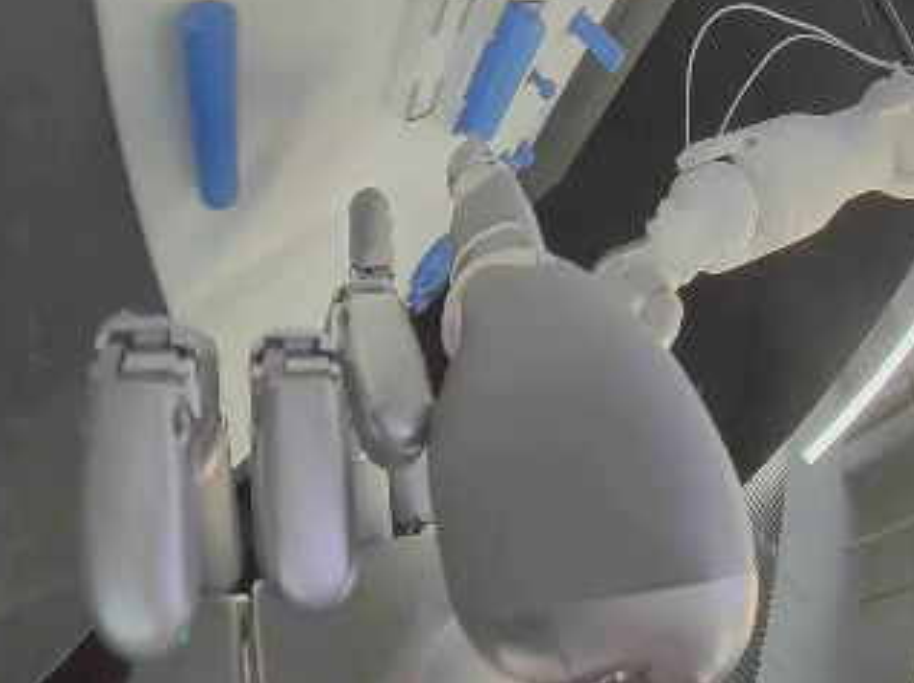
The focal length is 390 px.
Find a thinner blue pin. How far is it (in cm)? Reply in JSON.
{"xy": [209, 27], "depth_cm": 7.1}
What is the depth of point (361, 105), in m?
0.157
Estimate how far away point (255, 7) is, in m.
0.088
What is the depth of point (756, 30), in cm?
50.8
